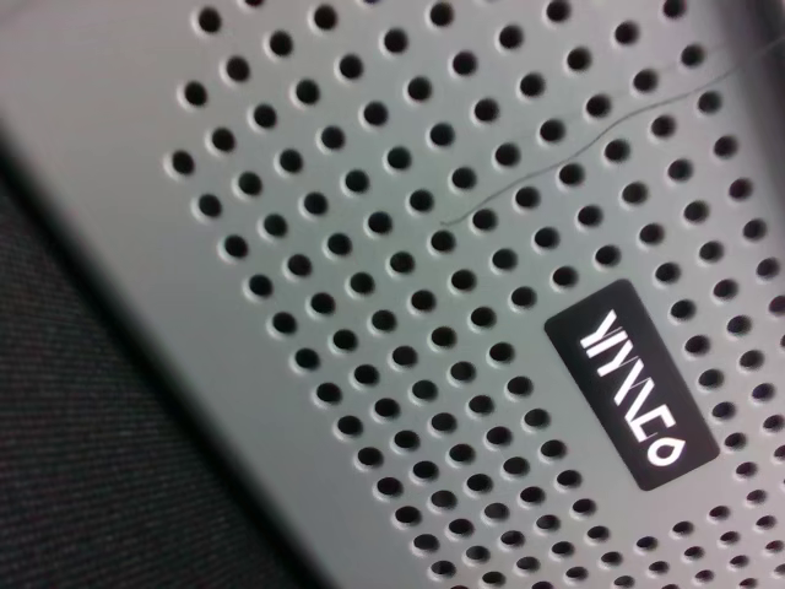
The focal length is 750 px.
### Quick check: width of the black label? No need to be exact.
2 centimetres

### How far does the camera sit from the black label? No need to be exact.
17 centimetres

